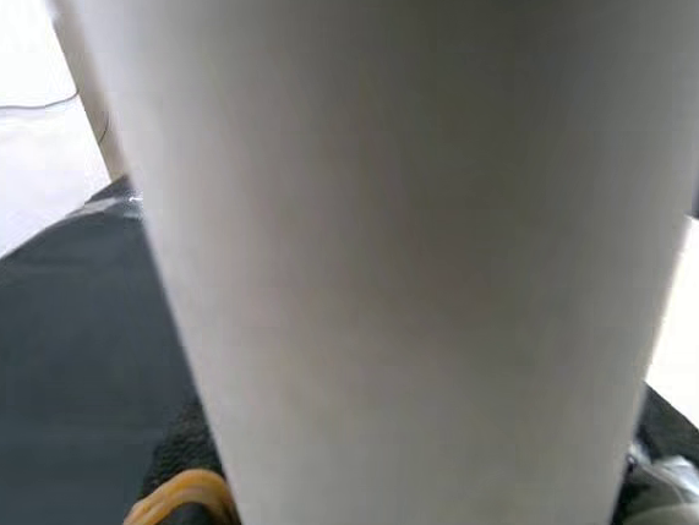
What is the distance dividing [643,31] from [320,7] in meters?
0.029

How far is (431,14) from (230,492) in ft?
0.201

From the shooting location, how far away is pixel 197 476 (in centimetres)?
6.5

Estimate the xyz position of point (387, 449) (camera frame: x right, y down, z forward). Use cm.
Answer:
(0.5, 2.2, 5.8)

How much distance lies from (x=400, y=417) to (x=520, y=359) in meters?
0.015

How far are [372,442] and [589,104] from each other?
4.3 cm

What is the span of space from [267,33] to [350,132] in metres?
0.012

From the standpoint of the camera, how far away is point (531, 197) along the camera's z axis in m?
0.047

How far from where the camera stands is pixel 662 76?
4.5 cm

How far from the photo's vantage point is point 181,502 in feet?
0.204

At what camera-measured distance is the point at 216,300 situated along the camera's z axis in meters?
0.056

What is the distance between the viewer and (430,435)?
0.057 metres

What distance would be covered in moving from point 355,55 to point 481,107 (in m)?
0.012

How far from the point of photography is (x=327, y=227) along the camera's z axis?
1.93 inches

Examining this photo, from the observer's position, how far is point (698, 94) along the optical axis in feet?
0.154

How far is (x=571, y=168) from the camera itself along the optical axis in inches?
1.83

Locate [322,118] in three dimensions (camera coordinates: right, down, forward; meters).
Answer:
(-0.002, -0.013, 0.046)

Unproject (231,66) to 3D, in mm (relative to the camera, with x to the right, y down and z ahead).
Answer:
(-11, -18, 47)
